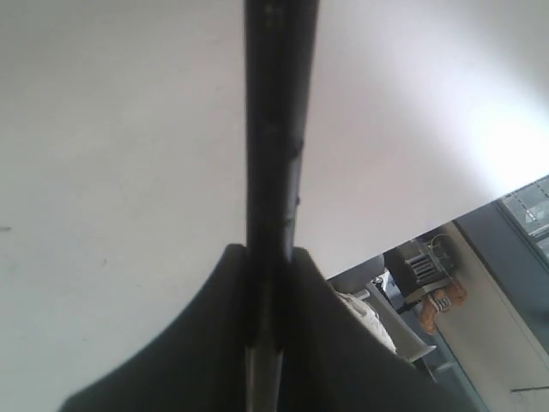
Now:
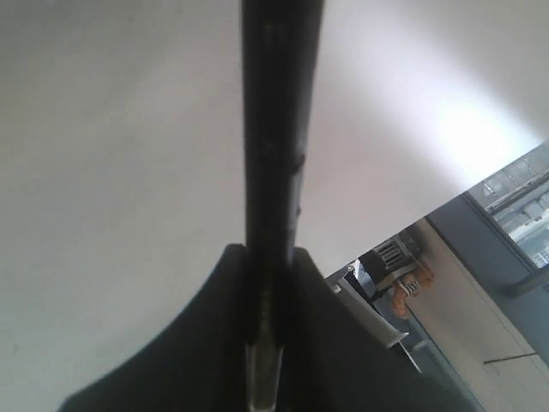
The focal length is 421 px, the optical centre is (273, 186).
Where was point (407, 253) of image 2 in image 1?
[441, 268]
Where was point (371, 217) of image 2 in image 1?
[419, 198]
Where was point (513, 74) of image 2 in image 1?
out of view
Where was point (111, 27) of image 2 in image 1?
out of view
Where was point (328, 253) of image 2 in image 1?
[374, 230]
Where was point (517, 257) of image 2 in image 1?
out of view
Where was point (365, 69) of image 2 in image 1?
[438, 34]
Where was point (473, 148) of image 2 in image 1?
[528, 140]
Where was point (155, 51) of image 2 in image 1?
out of view
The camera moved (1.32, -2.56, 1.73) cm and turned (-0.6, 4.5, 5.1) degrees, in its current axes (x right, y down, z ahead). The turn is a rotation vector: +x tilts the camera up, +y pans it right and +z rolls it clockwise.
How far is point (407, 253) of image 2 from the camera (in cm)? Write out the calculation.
In image 1: (441, 268)
Lens distortion: small
Without the rotation = (441, 268) rotated by (0.6, -4.5, -5.1) degrees = (410, 248)
Parallax in y = 248 - 253 = -5 px, too small to triangulate
Depth by eye ≈ 249.7 cm
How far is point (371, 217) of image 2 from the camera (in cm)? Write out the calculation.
In image 1: (419, 198)
Lens distortion: small
Without the rotation = (419, 198) rotated by (0.6, -4.5, -5.1) degrees = (383, 182)
Parallax in y = 182 - 217 = -35 px
Pixels from centre = 182 - 186 = -4 px
Depth = (focal length * move down - pixels from centre * move ahead) / parallax = (421 * (-2.56) - (-4) * 1.73) / (-35) = (-1077.76 - (-6.92)) / (-35) = -1070.84 / (-35) = 30.6 cm
